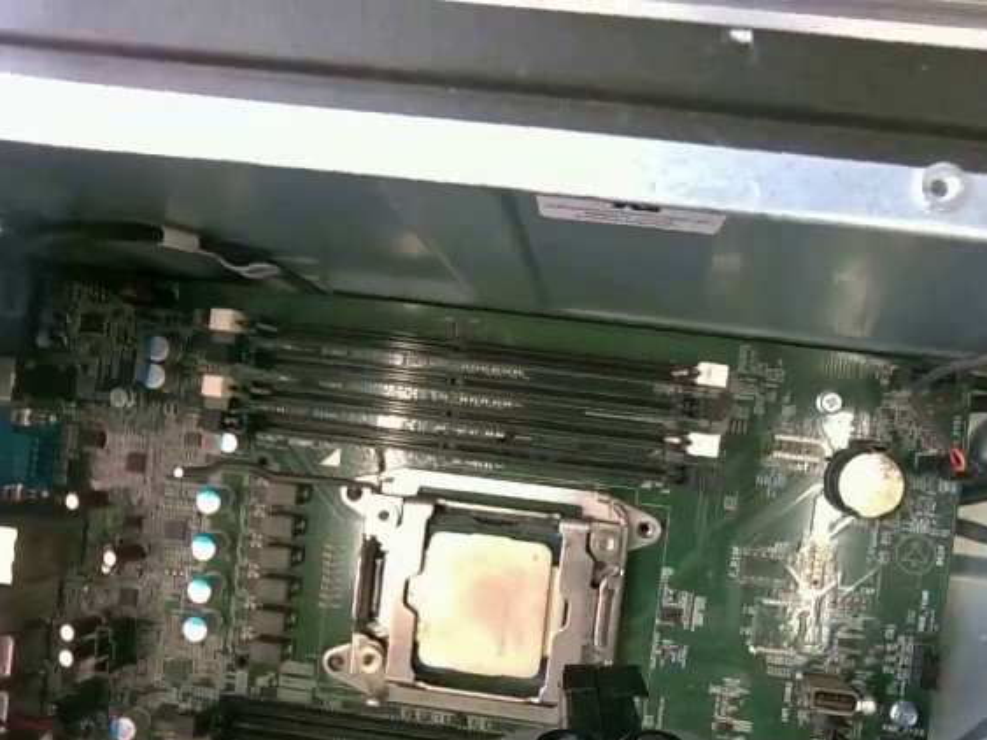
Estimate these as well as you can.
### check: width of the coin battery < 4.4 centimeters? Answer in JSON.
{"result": true}

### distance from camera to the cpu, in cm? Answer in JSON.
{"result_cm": 21.8}

